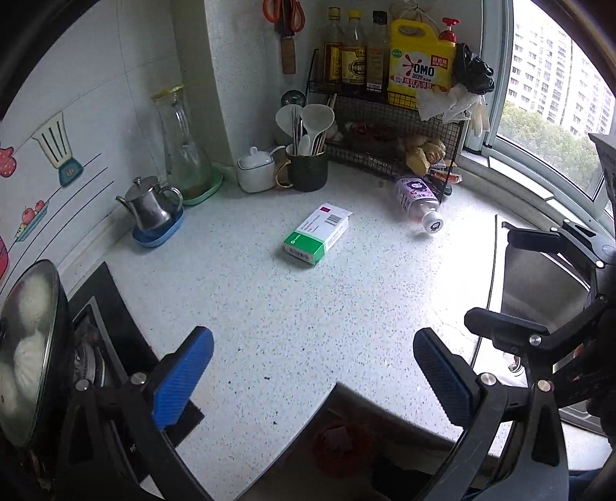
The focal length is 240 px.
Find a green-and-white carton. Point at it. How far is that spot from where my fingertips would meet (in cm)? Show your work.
Where the fingertips would meet: at (310, 320), depth: about 13.1 cm
Green-and-white carton: at (317, 234), depth: about 36.4 cm
Ahead = object depth - fingertip depth = 36.4 - 13.1 = 23.3 cm
Right of the fingertips: about 1.0 cm
Down from the fingertips: about -7.2 cm
Straight-line distance = sqrt(ahead^2 + right^2 + down^2) = sqrt(23.3^2 + 1.0^2 + (-7.2)^2) = 24.4 cm
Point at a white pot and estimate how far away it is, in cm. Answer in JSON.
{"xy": [255, 173], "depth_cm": 44.7}
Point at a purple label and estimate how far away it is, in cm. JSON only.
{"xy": [419, 200], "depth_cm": 38.1}
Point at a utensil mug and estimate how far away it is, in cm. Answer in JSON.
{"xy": [305, 169], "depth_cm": 44.2}
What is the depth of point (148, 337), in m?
0.282
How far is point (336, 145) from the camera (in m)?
0.523
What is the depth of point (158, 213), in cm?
39.0
